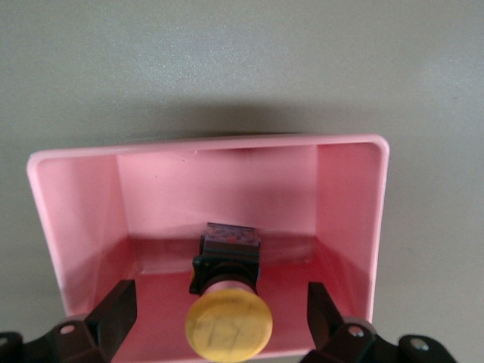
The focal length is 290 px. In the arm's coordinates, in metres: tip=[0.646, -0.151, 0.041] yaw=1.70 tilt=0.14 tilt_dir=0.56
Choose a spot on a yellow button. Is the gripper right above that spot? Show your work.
Yellow button: at (228, 326)
Spot straight below the gripper: (224, 289)
Error right in the image ≈ 0.002 m
Error up in the image ≈ 0.008 m (measured parallel to the ground, though from here the point appears below the landing spot)
Image right, in the arm's axes = (cos(yaw), sin(yaw)) = (cos(1.70), sin(1.70)) = (-0.129, 0.992)
Image up, in the arm's axes = (-sin(yaw), cos(yaw)) = (-0.992, -0.129)
Move = error right × image right + error up × image up = 0.002 × (-0.129, 0.992) + 0.008 × (-0.992, -0.129) = (-0.008, 0.001) m
New position = tip + move = (0.646, -0.151) + (-0.008, 0.001) = (0.638, -0.150) m
Distance to move = √((-0.008)² + 0.001²) = 0.008 m
Lined up (within 0.02 m)? 0.008 < 0.02, so yes
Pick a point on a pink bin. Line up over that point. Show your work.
Pink bin: at (348, 219)
Spot straight below the gripper: (224, 289)
Error right in the image ≈ 0.068 m
Error up in the image ≈ 0.040 m
Image right, in the arm's axes = (cos(yaw), sin(yaw)) = (cos(1.70), sin(1.70)) = (-0.129, 0.992)
Image up, in the arm's axes = (-sin(yaw), cos(yaw)) = (-0.992, -0.129)
Move = error right × image right + error up × image up = 0.068 × (-0.129, 0.992) + 0.040 × (-0.992, -0.129) = (-0.048, 0.062) m
New position = tip + move = (0.646, -0.151) + (-0.048, 0.062) = (0.598, -0.089) m
Distance to move = √((-0.048)² + 0.062²) = 0.078 m
Lined up before moving (within 0.02 m)? 0.078 ≥ 0.02, so no
